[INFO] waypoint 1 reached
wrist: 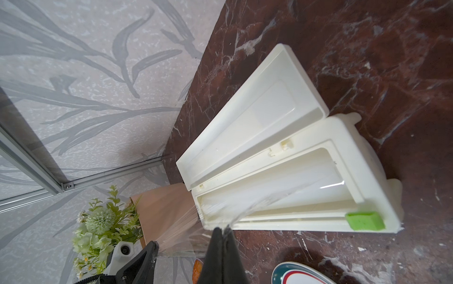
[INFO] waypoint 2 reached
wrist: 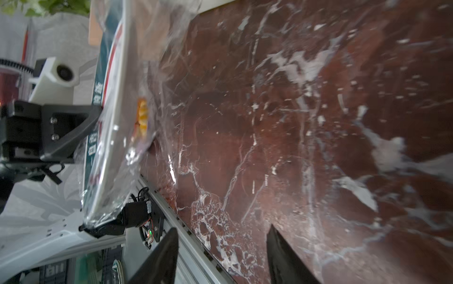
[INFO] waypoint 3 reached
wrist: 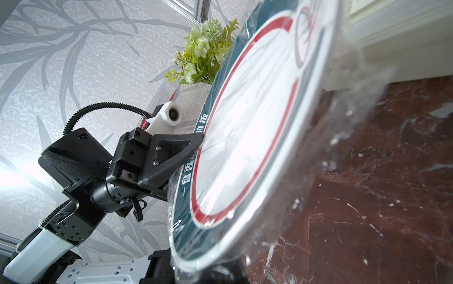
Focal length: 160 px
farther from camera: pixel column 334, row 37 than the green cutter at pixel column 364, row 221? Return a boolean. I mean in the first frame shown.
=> True
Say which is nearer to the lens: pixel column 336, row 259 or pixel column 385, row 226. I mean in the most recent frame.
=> Closer: pixel column 385, row 226
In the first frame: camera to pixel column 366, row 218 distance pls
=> Close to 12.3 cm.
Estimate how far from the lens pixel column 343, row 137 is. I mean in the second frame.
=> Approximately 13.5 cm.
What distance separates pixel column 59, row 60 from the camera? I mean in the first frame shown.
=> It's about 27.9 cm away.
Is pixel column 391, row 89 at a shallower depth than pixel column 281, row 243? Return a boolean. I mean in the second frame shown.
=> False
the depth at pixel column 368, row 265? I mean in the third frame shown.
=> 15.6 cm.
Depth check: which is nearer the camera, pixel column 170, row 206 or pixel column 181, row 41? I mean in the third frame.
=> Pixel column 170, row 206 is closest.
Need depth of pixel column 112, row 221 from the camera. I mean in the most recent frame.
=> 62.3 cm.
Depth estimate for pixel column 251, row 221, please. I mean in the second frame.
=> Approximately 20.1 cm.
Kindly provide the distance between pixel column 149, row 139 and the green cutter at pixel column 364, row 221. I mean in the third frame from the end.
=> Straight line: 66.2 cm.
